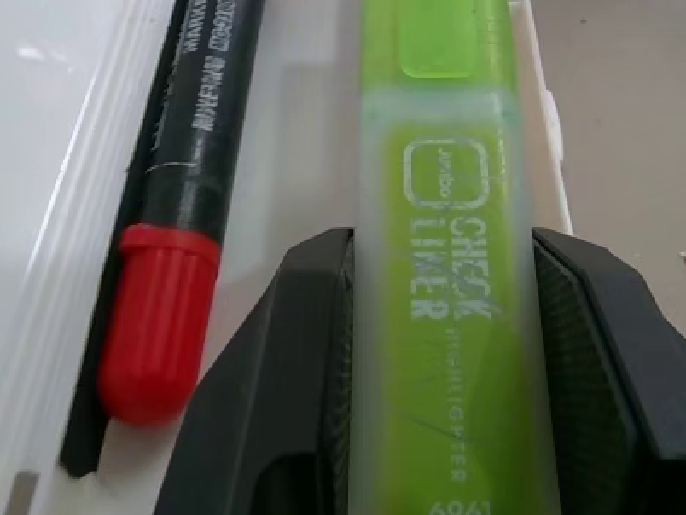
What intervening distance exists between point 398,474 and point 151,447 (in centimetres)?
6.0

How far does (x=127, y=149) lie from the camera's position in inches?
5.58

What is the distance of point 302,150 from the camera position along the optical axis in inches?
6.17

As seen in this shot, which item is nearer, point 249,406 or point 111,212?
point 249,406

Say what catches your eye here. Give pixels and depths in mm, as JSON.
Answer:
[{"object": "light green marker", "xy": [437, 236], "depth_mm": 87}, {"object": "red marker", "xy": [193, 253], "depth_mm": 126}]

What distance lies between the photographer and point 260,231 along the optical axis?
147 millimetres

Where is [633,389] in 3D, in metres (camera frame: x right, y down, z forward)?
(0.027, 0.012, 0.061)

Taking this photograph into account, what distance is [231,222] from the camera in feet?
0.49

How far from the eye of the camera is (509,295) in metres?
0.08

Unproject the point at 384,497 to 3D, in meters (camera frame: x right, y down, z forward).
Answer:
(0.005, 0.027, 0.077)

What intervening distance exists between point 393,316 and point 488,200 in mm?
20

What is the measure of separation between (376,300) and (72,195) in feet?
0.25

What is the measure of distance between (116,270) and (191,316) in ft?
0.06

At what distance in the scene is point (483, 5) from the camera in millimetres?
105

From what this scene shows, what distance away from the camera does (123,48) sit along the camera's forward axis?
15.6 cm

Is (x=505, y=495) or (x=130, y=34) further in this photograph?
(x=130, y=34)

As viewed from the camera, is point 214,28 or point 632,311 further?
point 214,28

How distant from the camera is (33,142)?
0.13 m
